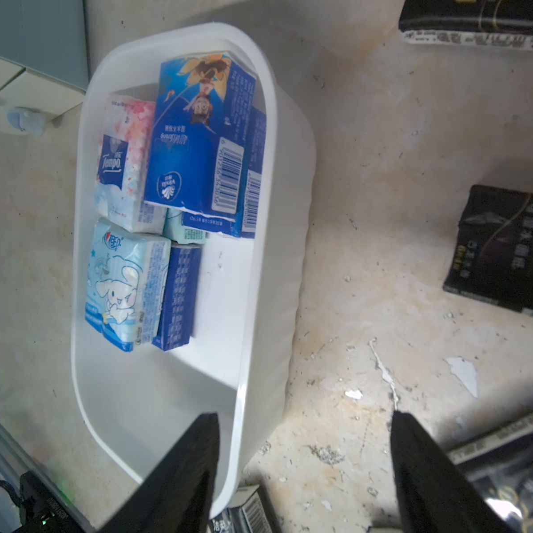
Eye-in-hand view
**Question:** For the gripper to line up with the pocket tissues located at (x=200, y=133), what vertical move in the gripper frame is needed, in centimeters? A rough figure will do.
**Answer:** Up: 7 centimetres

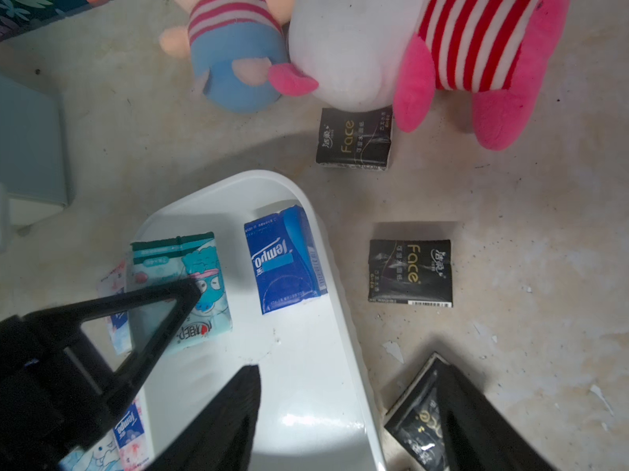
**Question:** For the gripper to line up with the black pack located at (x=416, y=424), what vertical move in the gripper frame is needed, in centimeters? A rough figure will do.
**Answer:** Down: 11 centimetres

